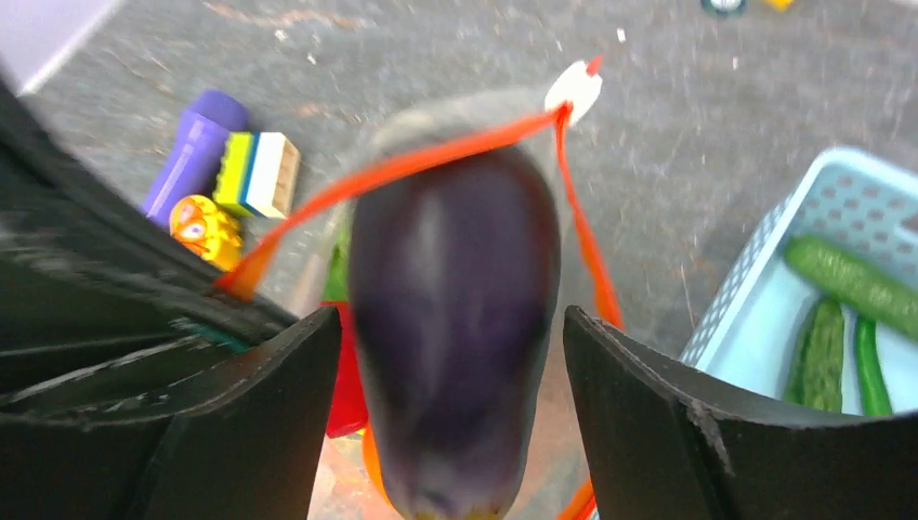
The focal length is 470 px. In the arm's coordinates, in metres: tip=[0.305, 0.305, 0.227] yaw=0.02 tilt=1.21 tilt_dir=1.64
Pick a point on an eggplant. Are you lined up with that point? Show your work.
Eggplant: pixel (449, 325)
Where the gripper would land if lowered vertically: (451, 314)
Offset right in the image: about 0.002 m
Offset up in the image: about -0.007 m
Image right, in the arm's axes = (cos(yaw), sin(yaw)) = (cos(0.02), sin(0.02)) = (1.000, 0.020)
Image up, in the arm's axes = (-sin(yaw), cos(yaw)) = (-0.020, 1.000)
Move = offset right * image right + offset up * image up = 0.002 * (1.000, 0.020) + (-0.007) * (-0.020, 1.000) = (0.002, -0.007) m
New position = tip + move = (0.305, 0.305) + (0.002, -0.007) = (0.307, 0.298) m
Distance to move = sqrt(0.002^2 + (-0.007)^2) = 0.007 m
Lined up (within 0.02 m)? 0.007 < 0.02, so yes
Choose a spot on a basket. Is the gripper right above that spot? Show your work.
Basket: pixel (747, 271)
Where the gripper would land if lowered vertically: (451, 314)
Offset right in the image: about 0.161 m
Offset up in the image: about 0.052 m
Image right, in the arm's axes = (cos(yaw), sin(yaw)) = (cos(0.02), sin(0.02)) = (1.000, 0.020)
Image up, in the arm's axes = (-sin(yaw), cos(yaw)) = (-0.020, 1.000)
Move = offset right * image right + offset up * image up = 0.161 * (1.000, 0.020) + 0.052 * (-0.020, 1.000) = (0.160, 0.055) m
New position = tip + move = (0.305, 0.305) + (0.160, 0.055) = (0.465, 0.360) m
Distance to move = sqrt(0.160^2 + 0.055^2) = 0.169 m
Lined up (within 0.02 m)? 0.169 >= 0.02, so no
